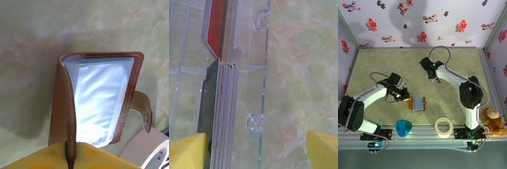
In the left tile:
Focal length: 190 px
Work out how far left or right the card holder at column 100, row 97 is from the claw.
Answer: 0.9 inches to the right
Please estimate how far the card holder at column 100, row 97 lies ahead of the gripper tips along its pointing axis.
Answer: approx. 2.4 inches
